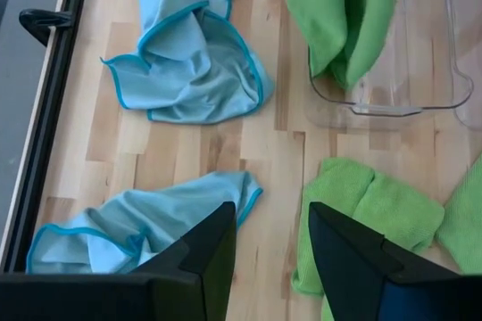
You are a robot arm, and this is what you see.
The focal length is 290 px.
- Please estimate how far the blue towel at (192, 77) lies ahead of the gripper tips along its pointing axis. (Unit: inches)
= 12.1
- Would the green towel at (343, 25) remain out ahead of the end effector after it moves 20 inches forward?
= no
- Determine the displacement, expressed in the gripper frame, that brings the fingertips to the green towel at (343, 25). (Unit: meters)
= 0.097 to the right; 0.091 up; 0.261 forward
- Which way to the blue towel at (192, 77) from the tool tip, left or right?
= left
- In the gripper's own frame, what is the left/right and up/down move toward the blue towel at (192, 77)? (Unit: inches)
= 3.4 to the left; 1.3 up
